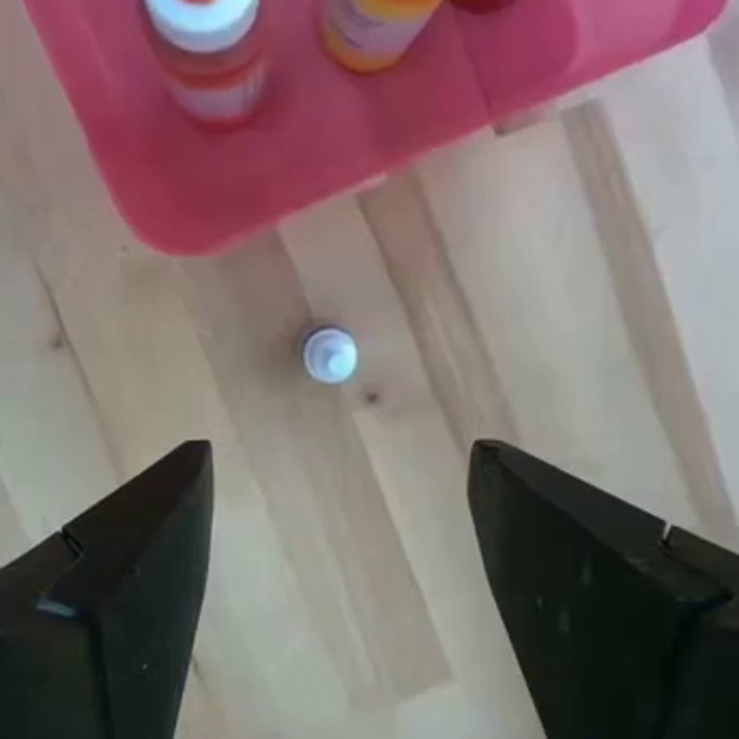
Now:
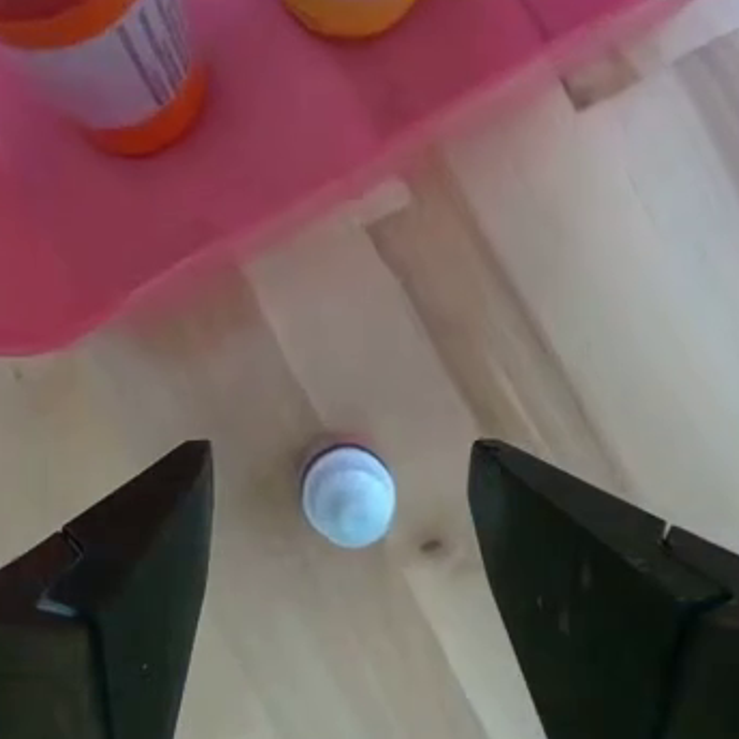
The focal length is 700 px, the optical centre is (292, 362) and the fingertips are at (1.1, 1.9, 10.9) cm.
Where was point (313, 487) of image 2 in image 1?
[311, 346]
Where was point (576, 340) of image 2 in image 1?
[477, 284]
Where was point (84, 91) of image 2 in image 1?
[214, 106]
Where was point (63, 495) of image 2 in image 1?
[147, 345]
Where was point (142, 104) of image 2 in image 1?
[239, 111]
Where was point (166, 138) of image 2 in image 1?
[241, 124]
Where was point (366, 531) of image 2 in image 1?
[340, 373]
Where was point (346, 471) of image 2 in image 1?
[332, 339]
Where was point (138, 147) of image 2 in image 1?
[225, 129]
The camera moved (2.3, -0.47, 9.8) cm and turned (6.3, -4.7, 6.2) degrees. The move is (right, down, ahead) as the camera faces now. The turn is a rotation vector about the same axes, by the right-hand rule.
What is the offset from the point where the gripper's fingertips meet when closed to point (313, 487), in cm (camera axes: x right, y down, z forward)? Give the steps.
Match in image 1: (311, 346)
Lens distortion: small
Corrected for the turn = (311, 346) rotated by (-6.3, 4.7, -6.2) degrees = (371, 418)
Parallax in y = 418 - 487 = -69 px
Pixels from centre = 418 - 362 = 56 px
Depth = (focal length × move down - pixels from centre × move ahead) / parallax = (700 × (-0.47) - 56 × 9.8) / (-69) = (-329 - 548.8) / (-69) = -877.8 / (-69) = 12.7 cm
Right of the camera = (x - centre x) × depth / focal length = (313 - 292) × 12.7 / 700 = 0.4 cm
Down from the camera = (y - centre y) × depth / focal length = (487 - 362) × 12.7 / 700 = 2.3 cm
From the fingertips = (right, down, depth) - fingertips = (0.4, 2.3, 12.7) - (1.1, 1.9, 10.9) = (-0.7, 0.4, 1.8) cm
Is that point where the fingertips would close? no
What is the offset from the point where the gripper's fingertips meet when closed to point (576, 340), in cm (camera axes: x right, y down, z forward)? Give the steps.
Match in image 1: (477, 284)
Lens distortion: small
Corrected for the turn = (477, 284) rotated by (-6.3, 4.7, -6.2) degrees = (533, 337)
Parallax in x = 533 - 576 = -43 px
Pixels from centre = 533 - 292 = 241 px
Depth = (focal length × move right - pixels from centre × move ahead) / parallax = (700 × 2.3 - 241 × 9.8) / (-43) = (1610 - 2361.8) / (-43) = -751.8 / (-43) = 17.5 cm
Right of the camera = (x - centre x) × depth / focal length = (576 - 292) × 17.5 / 700 = 7.1 cm
Down from the camera = (y - centre y) × depth / focal length = (340 - 362) × 17.5 / 700 = -0.6 cm
From the fingertips = (right, down, depth) - fingertips = (7.1, -0.6, 17.5) - (1.1, 1.9, 10.9) = (6.0, -2.5, 6.6) cm
Is that point where the fingertips would close? no
